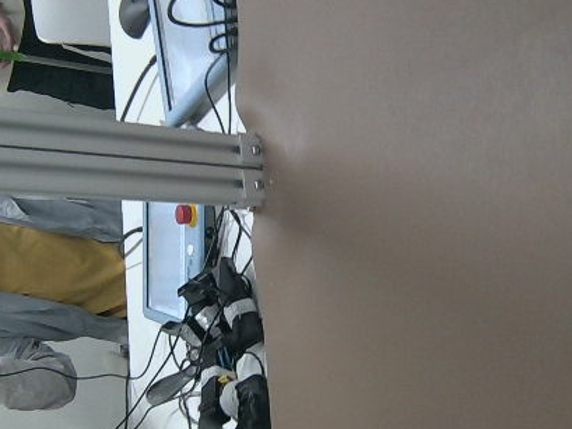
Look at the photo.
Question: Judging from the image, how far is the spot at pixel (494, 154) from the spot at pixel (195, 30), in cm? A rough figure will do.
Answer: Approx. 64cm.

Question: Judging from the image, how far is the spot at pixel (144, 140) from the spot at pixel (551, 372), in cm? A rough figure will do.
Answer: Approx. 37cm.

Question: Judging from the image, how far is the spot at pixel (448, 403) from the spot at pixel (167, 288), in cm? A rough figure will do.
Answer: Approx. 68cm.

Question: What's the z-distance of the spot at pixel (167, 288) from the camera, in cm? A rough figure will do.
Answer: Approx. 103cm.

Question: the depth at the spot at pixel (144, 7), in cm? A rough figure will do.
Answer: Approx. 113cm.

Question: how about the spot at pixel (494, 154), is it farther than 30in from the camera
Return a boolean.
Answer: False

